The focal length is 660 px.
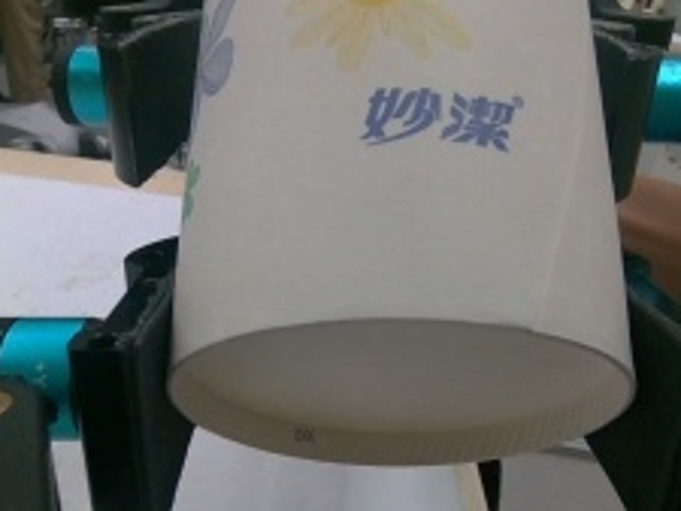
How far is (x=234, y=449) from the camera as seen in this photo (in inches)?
11.10

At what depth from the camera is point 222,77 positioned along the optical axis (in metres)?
0.084

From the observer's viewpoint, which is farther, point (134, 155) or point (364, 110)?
point (134, 155)

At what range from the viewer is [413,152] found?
0.071m

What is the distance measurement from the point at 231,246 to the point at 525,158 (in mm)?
34

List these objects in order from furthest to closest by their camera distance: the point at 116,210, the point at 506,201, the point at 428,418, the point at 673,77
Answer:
the point at 116,210
the point at 673,77
the point at 428,418
the point at 506,201

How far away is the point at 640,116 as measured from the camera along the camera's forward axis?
121 millimetres

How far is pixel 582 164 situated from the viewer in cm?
7.9

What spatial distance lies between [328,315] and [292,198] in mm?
14

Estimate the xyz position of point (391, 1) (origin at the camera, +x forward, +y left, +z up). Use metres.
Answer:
(0.076, -0.006, 0.029)

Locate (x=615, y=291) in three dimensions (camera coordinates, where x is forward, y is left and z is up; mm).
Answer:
(81, -34, -4)

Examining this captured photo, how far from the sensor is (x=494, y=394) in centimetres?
8.5

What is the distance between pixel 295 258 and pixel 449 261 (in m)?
0.016

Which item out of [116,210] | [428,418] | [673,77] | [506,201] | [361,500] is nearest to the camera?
[506,201]

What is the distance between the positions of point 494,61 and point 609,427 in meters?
0.054

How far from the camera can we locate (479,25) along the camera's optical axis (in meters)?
0.076

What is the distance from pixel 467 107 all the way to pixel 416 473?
0.242 m

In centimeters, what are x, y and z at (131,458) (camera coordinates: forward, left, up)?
(8.0, 2.6, -2.5)

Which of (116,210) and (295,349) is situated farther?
(116,210)

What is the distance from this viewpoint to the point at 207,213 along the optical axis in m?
0.081

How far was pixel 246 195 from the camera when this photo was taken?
7.6 cm

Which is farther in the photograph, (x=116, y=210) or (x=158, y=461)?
(x=116, y=210)
